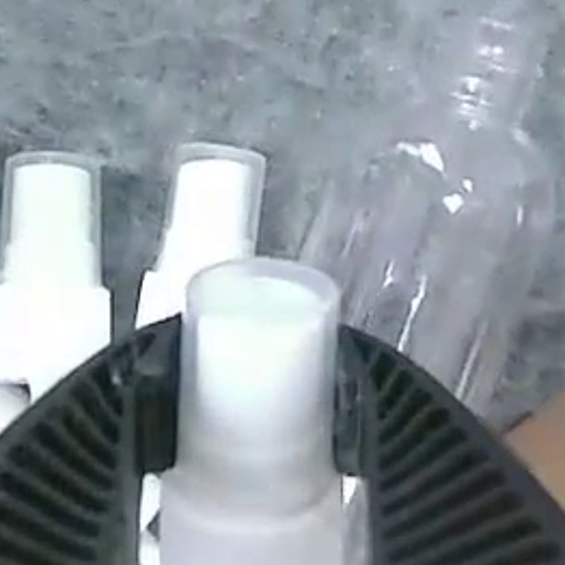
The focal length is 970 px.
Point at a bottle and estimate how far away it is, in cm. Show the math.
Position in the image: (430, 236)
Edge pixels: (357, 168), (547, 232)
Span in pixels = √((547 − 357)² + (232 − 168)²) = 200 px
Actual span ≈ 4.3 cm
Depth = focal length × actual span ÷ span in pixels = 970 × 4.3 ÷ 200 = 20.9 cm
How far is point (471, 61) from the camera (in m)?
0.205
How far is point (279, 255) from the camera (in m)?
0.201
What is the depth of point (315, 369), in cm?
12.5
